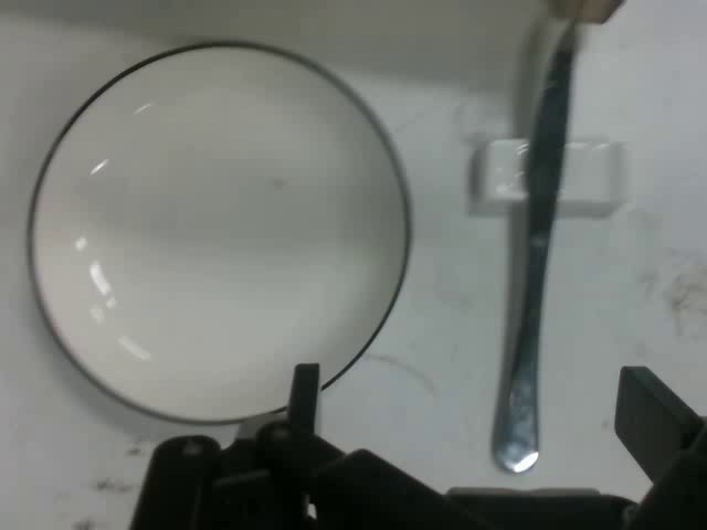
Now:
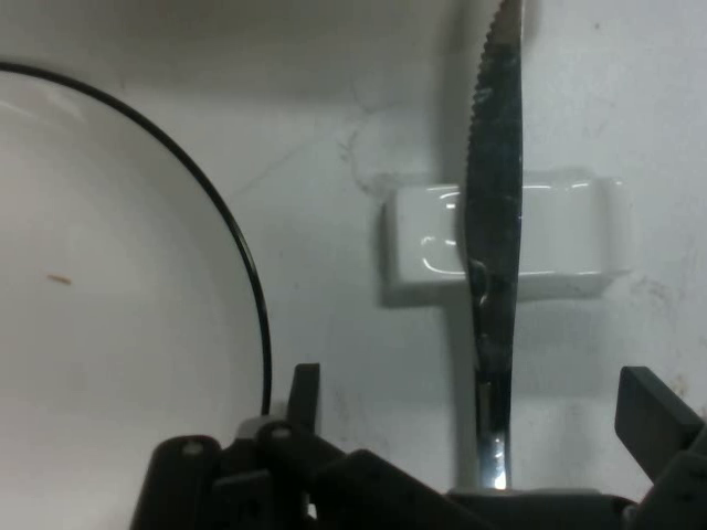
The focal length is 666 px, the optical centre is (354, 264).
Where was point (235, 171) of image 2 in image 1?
[385, 124]
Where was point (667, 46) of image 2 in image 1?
[669, 61]
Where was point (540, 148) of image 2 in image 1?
[580, 122]
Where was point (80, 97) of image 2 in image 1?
[303, 73]
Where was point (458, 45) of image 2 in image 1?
[533, 52]
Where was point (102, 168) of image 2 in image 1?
[308, 117]
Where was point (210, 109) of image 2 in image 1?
[372, 84]
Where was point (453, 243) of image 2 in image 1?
[521, 176]
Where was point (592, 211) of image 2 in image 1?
[608, 163]
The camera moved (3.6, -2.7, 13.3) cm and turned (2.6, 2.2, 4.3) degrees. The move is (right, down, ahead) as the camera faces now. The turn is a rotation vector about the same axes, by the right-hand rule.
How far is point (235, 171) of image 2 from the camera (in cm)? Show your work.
In image 1: (385, 124)
Lens distortion: small
Without the rotation = (385, 124) rotated by (-2.6, -2.2, -4.3) degrees = (350, 154)
Shift in x = 350 - 235 = 115 px
Pixels from centre = 350 - 354 = -4 px
Depth = (focal length * move right - pixels from centre * move ahead) / shift = (666 * 3.6 - (-4) * 13.3) / 115 = (2397.6 - (-53.2)) / 115 = 2450.8 / 115 = 21.3 cm
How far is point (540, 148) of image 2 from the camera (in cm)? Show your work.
In image 1: (580, 122)
Lens distortion: small
Without the rotation = (580, 122) rotated by (-2.6, -2.2, -4.3) degrees = (540, 140)
Shift in y = 140 - 148 = -8 px, too small to triangulate
Depth ~ 21.9 cm
